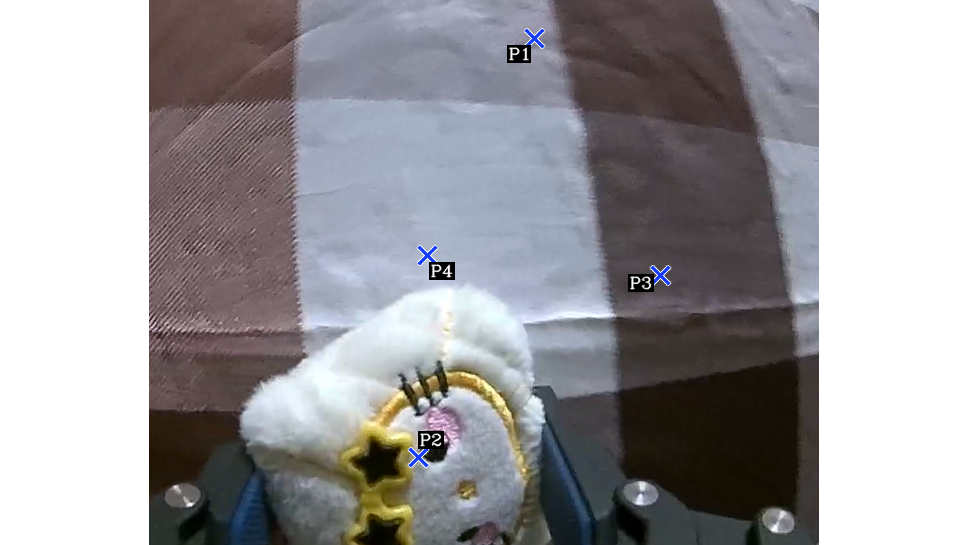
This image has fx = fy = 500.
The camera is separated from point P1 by 7in.
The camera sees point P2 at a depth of 3in.
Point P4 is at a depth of 6in.
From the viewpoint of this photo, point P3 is 7in away.
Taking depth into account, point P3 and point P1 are 4in apart.
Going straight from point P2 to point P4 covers 3in.
